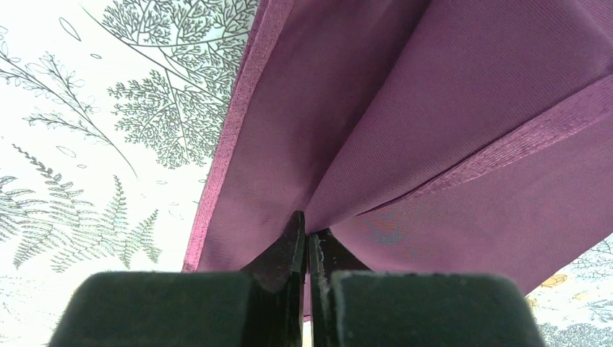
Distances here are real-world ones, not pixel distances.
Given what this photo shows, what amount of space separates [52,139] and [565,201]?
276mm

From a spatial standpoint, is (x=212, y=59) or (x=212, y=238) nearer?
(x=212, y=59)

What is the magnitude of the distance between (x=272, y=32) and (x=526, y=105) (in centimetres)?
10.4

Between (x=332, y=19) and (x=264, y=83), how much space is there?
37mm

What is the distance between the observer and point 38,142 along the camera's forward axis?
0.144 metres

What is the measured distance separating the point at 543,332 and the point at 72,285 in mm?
406

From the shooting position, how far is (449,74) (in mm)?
120

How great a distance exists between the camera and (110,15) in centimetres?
11.4

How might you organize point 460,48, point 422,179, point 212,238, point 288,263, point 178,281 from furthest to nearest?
point 212,238
point 422,179
point 460,48
point 288,263
point 178,281

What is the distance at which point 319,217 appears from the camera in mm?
133

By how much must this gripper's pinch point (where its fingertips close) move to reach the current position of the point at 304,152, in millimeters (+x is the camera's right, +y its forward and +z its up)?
(-2, 4, 31)

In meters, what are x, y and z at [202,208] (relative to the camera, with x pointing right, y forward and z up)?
(-0.060, 0.173, -0.017)

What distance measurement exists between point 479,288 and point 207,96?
12.9 cm

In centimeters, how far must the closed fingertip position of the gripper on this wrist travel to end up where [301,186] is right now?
2.2

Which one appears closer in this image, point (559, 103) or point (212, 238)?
point (559, 103)

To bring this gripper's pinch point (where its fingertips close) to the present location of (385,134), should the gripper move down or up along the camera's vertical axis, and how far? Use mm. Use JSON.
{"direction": "up", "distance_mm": 36}

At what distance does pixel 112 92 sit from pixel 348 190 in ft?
0.358

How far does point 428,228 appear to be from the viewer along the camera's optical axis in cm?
19.2

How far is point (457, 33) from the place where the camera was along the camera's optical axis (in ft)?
0.369

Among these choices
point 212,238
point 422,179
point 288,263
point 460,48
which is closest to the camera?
point 288,263

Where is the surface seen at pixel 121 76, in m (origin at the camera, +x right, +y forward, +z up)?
(-0.078, 0.128, 0.041)

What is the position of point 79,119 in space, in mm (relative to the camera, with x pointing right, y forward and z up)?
(-102, 138, 26)

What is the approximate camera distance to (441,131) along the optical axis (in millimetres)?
129

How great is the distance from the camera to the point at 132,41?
12.0 centimetres

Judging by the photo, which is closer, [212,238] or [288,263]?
[288,263]

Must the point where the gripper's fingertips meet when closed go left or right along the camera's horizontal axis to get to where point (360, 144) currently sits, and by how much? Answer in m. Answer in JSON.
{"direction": "right", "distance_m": 0.022}

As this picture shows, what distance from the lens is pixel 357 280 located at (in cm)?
3.3
